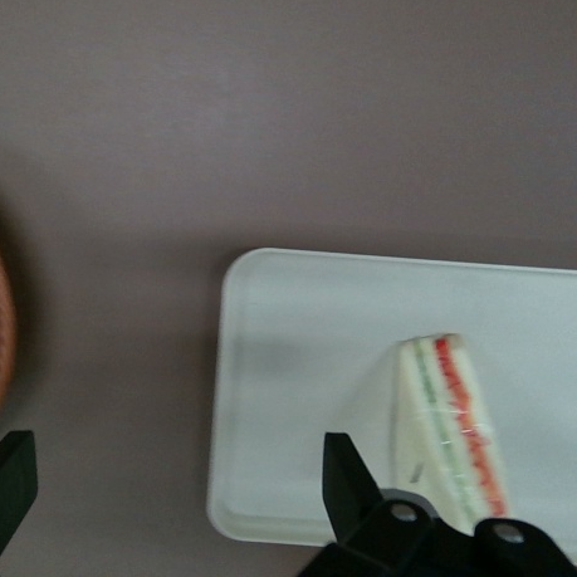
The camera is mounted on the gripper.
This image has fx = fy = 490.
how far do the fingers have to go forward to get to the tray at [317, 352] Answer: around 235mm
Where does the tray at [317, 352] sit laterally compared with the fingertips? Answer: right by 94mm
The sandwich at [449, 433] closer than 430mm to the fingertips? Answer: yes
